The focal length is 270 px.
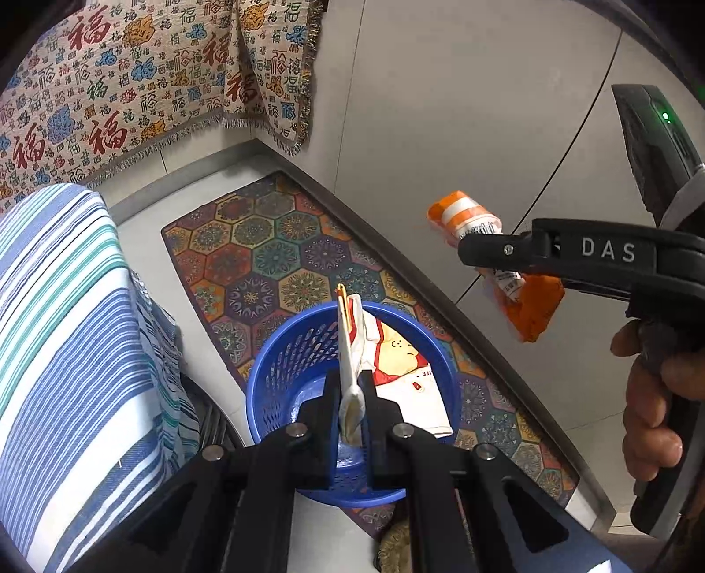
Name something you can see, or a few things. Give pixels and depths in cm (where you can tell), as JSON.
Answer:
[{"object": "flat wrapper", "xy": [356, 353]}, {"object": "blue basket", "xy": [273, 375], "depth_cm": 34.0}]

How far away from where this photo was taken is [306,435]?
2.94 inches

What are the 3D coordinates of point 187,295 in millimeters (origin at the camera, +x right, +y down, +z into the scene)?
(-395, -21, 587)

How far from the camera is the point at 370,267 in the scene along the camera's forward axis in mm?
701

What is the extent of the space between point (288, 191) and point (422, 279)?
1.732 ft

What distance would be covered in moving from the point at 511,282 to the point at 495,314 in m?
0.401

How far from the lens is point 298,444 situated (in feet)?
0.236

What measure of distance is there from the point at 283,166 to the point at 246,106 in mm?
288

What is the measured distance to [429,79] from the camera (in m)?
0.297

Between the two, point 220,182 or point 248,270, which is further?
point 220,182

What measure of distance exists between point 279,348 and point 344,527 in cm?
39.5

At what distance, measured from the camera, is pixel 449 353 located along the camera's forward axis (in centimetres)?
60.2

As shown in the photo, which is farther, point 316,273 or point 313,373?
point 316,273

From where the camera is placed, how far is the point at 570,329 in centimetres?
33.9

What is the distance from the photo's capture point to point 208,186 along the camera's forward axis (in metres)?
0.798

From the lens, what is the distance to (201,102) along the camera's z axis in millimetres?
550

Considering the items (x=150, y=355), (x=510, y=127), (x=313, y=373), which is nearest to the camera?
(x=150, y=355)

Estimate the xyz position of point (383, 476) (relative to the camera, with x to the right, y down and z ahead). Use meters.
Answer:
(0.010, 0.047, 0.063)
